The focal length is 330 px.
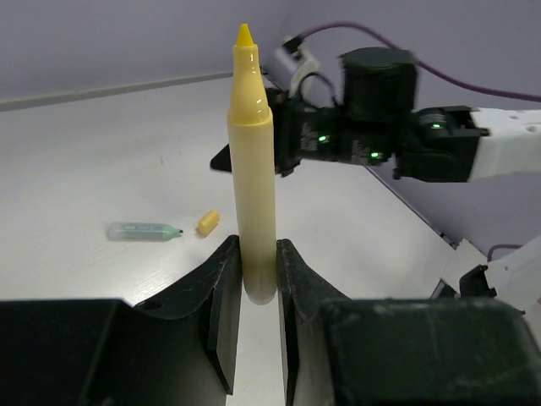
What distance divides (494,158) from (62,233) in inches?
20.71

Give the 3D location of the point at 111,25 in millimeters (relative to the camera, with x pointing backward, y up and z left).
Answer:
(-590, 328, 292)

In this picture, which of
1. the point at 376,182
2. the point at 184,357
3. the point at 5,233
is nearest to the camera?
the point at 184,357

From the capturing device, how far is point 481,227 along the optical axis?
0.785m

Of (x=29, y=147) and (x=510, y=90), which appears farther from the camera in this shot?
(x=510, y=90)

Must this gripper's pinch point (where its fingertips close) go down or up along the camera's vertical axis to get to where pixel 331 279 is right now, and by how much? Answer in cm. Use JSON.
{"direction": "down", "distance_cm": 10.9}

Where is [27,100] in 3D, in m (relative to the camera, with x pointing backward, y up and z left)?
(-0.566, 0.186, 0.425)

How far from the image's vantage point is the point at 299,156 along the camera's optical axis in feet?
1.255

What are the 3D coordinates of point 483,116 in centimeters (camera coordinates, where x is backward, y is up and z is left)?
(-34.0, 9.5, -21.9)

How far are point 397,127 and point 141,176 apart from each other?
41.1cm

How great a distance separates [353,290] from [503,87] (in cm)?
51.0

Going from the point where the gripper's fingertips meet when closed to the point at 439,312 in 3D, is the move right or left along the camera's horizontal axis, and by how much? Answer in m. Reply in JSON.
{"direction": "right", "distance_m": 0.023}

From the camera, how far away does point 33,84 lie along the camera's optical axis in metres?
0.569

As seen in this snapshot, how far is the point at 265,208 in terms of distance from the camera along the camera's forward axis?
0.117m

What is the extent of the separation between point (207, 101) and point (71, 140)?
12.45 inches

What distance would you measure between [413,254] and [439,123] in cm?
43.1

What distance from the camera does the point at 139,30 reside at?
63.6cm

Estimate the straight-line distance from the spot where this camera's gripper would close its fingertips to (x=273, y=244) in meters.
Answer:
0.021

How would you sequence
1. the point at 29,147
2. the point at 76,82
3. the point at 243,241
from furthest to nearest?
the point at 76,82 → the point at 29,147 → the point at 243,241

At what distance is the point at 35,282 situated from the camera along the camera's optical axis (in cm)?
39.2

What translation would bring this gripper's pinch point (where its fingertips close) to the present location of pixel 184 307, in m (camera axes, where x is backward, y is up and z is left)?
(0.077, -0.006, 0.014)

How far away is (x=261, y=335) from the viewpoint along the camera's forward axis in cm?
4.6

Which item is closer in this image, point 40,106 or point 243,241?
point 243,241

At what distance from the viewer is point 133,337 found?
33 millimetres

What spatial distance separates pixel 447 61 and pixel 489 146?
48.8 cm

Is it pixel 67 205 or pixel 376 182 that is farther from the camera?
pixel 376 182

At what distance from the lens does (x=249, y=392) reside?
0.408 m
